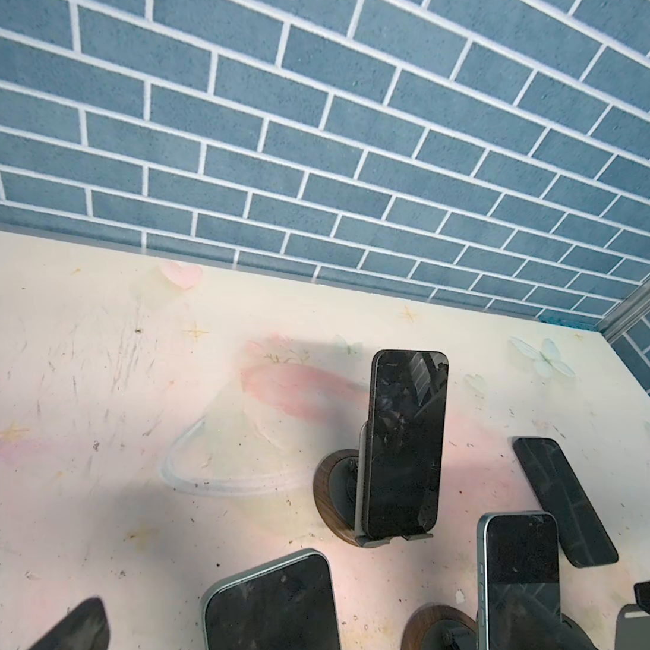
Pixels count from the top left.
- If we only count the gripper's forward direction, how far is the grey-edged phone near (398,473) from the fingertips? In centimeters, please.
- About 20.6 cm.
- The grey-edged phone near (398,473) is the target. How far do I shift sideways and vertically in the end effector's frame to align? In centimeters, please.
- It's 8.4 cm right and 12.7 cm down.
